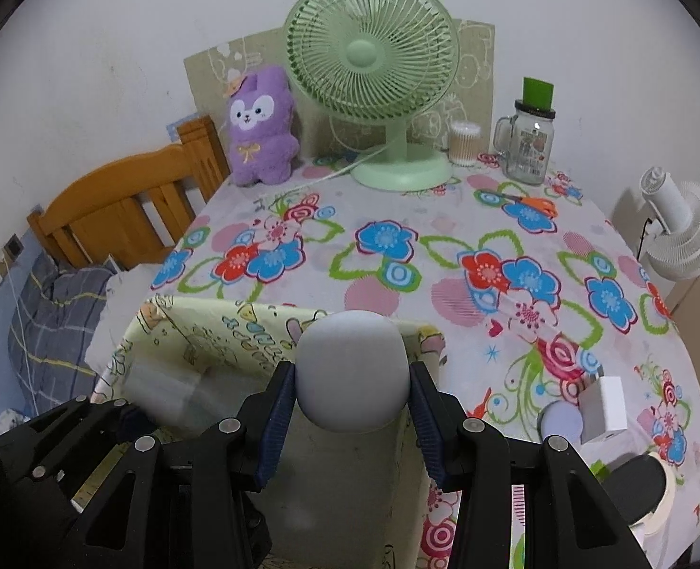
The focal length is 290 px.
Prompt: camera distance: pixel [137, 225] less than pixel [522, 408]?
A. Yes
B. No
Response: B.

Prompt: What depth does the camera see pixel [156, 92] at?
A. 426 millimetres
B. 2677 millimetres
C. 1451 millimetres
D. 786 millimetres
Response: A.

Prompt: Let me check the distance from pixel [443, 302] to pixel [522, 408].
A. 76 millimetres
B. 123 millimetres
Response: B.

